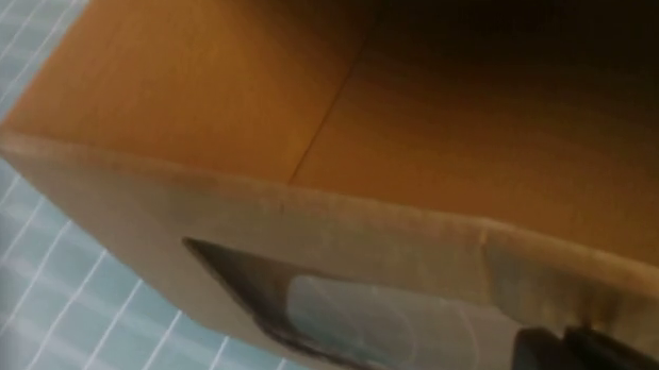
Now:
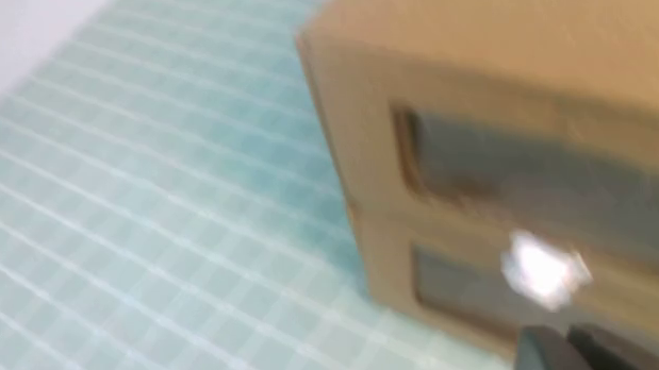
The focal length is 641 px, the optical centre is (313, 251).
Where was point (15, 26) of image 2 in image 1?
out of view
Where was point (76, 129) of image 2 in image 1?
out of view
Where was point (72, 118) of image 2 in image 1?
out of view
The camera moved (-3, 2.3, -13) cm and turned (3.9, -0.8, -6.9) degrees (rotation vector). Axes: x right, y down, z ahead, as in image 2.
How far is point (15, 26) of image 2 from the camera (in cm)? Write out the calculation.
Same point in image 1: out of view, so can't triangulate
Depth ≈ 95.8 cm
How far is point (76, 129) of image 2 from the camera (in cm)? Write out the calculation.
Same point in image 1: out of view, so can't triangulate
Depth ≈ 82.0 cm
